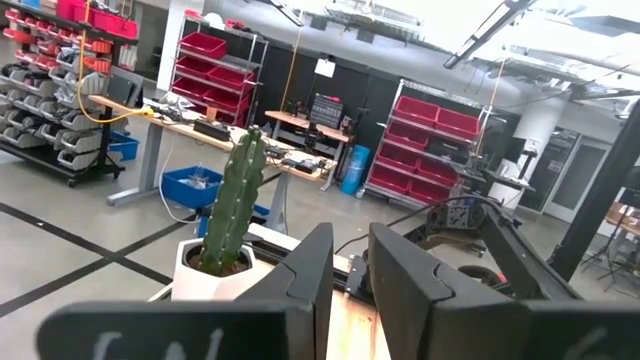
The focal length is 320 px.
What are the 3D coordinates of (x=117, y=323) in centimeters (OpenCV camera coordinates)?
(-2.2, 1.5, 3.4)

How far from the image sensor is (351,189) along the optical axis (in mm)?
4698

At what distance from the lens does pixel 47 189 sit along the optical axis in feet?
8.10

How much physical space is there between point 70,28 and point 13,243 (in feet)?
5.24

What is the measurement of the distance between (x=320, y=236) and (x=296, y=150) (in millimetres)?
2516

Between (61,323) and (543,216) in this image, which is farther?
(543,216)

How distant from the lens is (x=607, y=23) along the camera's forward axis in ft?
10.85

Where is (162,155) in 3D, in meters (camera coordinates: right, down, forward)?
(-1.701, -0.293, 3.424)

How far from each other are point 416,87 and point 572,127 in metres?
2.24

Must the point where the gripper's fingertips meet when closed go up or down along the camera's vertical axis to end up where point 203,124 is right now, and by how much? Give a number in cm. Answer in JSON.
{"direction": "up", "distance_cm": 43.8}

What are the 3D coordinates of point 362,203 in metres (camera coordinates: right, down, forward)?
(0.559, 0.287, 4.556)

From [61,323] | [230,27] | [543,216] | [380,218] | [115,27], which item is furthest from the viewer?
[230,27]

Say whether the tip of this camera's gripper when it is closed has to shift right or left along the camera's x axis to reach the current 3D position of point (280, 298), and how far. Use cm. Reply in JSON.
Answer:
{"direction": "left", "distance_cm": 1.8}

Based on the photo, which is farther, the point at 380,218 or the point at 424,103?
the point at 424,103

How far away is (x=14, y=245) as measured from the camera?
5.971 feet

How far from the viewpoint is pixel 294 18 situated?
5.04 m

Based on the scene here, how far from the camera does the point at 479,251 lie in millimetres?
3959

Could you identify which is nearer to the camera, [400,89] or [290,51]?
[400,89]

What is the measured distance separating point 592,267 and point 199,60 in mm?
6274

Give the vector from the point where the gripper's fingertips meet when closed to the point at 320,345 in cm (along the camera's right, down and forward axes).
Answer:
(-1.1, 1.7, -3.7)

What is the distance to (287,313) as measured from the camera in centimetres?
3.6

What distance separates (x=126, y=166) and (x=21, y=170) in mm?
808

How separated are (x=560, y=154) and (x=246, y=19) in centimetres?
508.6

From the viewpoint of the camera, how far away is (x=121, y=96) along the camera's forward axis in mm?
2392

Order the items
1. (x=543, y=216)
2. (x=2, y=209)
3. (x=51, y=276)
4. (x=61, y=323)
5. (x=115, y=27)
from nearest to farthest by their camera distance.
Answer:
(x=61, y=323), (x=51, y=276), (x=2, y=209), (x=115, y=27), (x=543, y=216)

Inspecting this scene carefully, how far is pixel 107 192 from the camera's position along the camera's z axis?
2700mm

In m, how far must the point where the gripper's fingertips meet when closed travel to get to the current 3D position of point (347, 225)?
3.54
